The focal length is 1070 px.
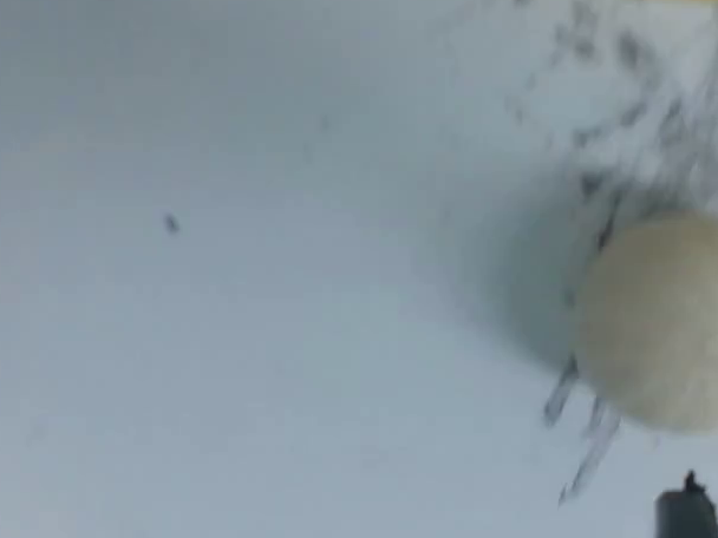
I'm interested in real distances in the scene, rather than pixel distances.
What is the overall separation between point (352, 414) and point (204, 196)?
6.5cm

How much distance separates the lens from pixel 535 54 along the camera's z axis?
0.262 m

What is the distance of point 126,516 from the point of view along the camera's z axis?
285 millimetres

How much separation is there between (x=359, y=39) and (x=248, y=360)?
0.084 metres

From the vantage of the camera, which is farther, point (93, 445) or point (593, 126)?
point (93, 445)

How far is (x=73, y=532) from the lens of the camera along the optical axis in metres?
0.287

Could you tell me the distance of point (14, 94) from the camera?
0.278 meters

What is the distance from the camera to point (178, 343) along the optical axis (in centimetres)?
27.9

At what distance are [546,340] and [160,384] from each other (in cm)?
9.8

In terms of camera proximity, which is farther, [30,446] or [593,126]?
[30,446]

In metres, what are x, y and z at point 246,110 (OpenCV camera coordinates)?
(-0.027, -0.039, 0.272)

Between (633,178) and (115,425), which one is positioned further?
(115,425)

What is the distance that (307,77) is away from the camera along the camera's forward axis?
0.884 ft

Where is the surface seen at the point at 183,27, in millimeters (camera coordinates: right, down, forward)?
(-41, -58, 272)

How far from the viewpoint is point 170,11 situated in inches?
10.73

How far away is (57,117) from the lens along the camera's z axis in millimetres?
277

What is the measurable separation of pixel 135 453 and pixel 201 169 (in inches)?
2.91

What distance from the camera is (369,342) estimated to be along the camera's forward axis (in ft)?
0.896

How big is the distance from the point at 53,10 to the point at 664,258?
0.158 metres

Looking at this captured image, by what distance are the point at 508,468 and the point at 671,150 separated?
0.091 m

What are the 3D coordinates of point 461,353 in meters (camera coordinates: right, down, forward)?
(0.026, 0.021, 0.270)
